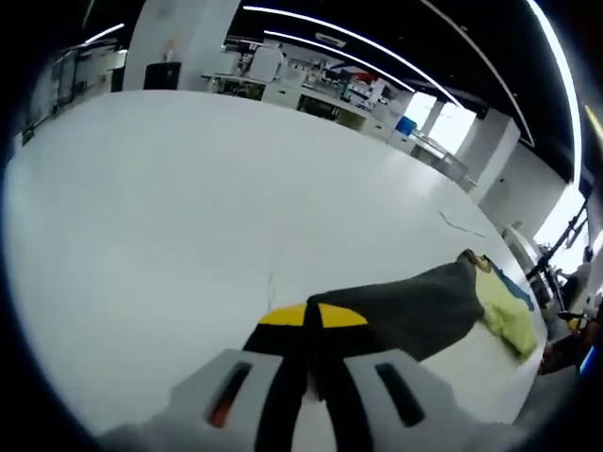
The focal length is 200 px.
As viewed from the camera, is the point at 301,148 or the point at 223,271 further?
the point at 301,148

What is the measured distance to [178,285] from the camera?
13.6 cm

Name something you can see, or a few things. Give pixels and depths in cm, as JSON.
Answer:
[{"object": "dark sleeve", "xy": [405, 311], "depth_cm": 18.9}]

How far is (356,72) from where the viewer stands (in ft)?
17.245

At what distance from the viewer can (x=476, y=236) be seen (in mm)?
484

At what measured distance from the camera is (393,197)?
16.38 inches

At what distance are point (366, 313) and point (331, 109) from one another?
3.307 metres

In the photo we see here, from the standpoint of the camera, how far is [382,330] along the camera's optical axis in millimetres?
166

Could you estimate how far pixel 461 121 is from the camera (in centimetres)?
401.2

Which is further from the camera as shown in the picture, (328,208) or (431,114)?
(431,114)

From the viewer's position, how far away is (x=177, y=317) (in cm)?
11.6

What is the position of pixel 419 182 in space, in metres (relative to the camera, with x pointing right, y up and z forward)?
(0.381, 0.133, 0.613)

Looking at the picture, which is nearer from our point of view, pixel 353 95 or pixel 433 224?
pixel 433 224

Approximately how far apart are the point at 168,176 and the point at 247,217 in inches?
5.54

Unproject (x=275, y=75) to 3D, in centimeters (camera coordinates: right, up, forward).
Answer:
(-38.3, 157.4, 172.2)

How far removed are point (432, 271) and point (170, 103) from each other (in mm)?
845

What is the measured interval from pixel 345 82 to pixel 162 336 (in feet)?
21.577

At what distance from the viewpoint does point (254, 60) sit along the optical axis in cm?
151.0
